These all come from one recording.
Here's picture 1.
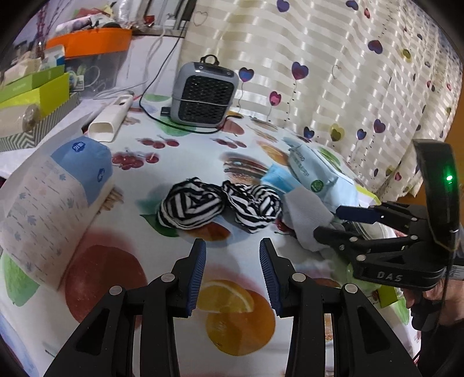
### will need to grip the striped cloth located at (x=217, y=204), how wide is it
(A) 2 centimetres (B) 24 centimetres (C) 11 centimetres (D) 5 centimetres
(D)

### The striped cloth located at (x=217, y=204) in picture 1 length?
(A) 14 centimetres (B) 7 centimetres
(B)

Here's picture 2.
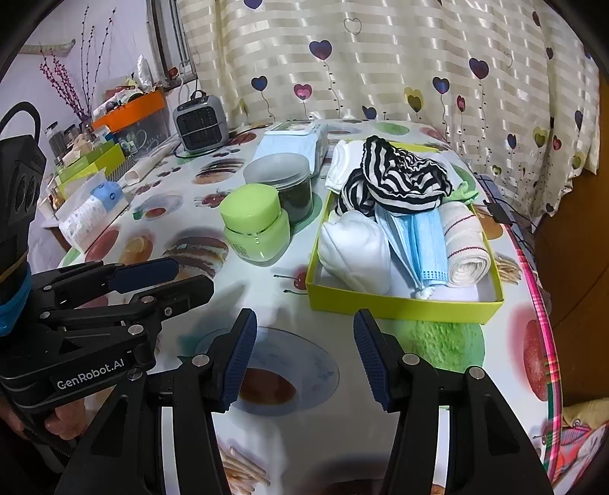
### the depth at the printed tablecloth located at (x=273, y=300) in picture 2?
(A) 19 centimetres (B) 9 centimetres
(A)

